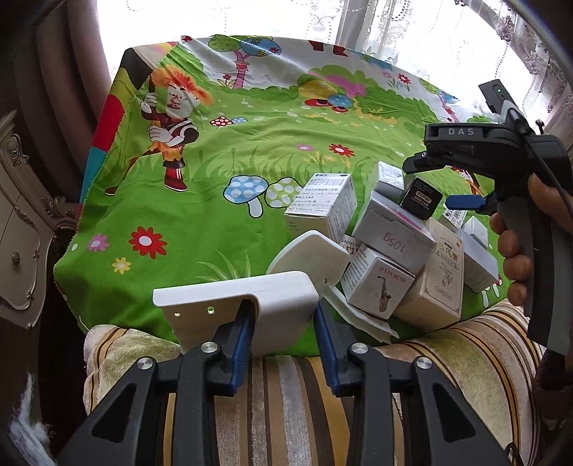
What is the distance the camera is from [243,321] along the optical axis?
0.305 ft

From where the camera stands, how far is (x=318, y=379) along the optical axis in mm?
115

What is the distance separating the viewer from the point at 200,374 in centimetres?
6.1

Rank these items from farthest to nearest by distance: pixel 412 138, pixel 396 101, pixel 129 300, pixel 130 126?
pixel 396 101 → pixel 412 138 → pixel 130 126 → pixel 129 300

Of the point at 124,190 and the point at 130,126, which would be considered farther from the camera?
the point at 130,126

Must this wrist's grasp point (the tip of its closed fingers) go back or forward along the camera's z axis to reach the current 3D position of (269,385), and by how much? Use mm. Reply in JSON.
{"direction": "back", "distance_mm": 24}

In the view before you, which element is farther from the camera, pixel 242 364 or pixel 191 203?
pixel 191 203

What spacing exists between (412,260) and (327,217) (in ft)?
0.252

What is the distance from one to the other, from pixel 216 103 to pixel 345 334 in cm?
40.2

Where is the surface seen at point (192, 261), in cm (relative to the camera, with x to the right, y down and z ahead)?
(-7.5, 1.1, 17.3)

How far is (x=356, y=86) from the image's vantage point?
1.330ft

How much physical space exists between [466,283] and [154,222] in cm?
36.2

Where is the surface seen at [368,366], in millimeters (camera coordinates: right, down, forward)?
(30, 42, 65)

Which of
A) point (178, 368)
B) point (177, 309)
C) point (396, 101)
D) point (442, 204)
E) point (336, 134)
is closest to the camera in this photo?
point (178, 368)

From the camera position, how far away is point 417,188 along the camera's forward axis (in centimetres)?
19.5

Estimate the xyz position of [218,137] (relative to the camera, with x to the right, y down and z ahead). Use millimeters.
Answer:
(-91, -157, 278)

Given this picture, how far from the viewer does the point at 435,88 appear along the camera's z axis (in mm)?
428

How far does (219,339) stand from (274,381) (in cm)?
5.1

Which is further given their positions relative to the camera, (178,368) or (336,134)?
(336,134)

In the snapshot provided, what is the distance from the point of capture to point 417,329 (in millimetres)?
173

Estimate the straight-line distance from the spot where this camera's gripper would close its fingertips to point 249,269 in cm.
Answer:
6.5

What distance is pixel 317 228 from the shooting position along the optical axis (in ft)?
0.568

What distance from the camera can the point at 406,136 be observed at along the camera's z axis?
0.383m

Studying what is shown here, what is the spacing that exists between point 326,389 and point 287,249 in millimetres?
93

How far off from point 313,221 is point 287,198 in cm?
7.5

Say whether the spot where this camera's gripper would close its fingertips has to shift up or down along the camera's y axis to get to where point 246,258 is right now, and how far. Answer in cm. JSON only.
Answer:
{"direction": "up", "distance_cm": 2.5}

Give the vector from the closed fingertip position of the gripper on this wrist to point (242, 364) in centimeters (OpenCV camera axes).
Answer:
(-1.5, 0.9, -5.6)
